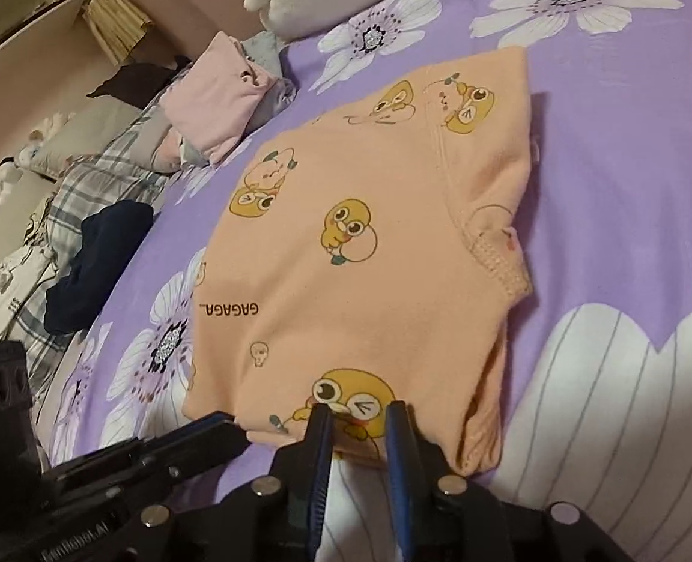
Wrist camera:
Q: Depth of the surface at 516,164 from the viewer? No need to be exact. Answer in a sentence.
A: The surface at 516,164 has a depth from the camera of 12 cm.
Q: Give me the depth of the surface at 424,419. No need to be exact. Answer in a sentence.
A: The picture puts the surface at 424,419 at a depth of 10 cm.
Q: Given the surface at 294,147 and the surface at 369,88, return the one farther from the camera. Answer in a sentence.
A: Between the surface at 294,147 and the surface at 369,88, the more distant from the lens is the surface at 369,88.
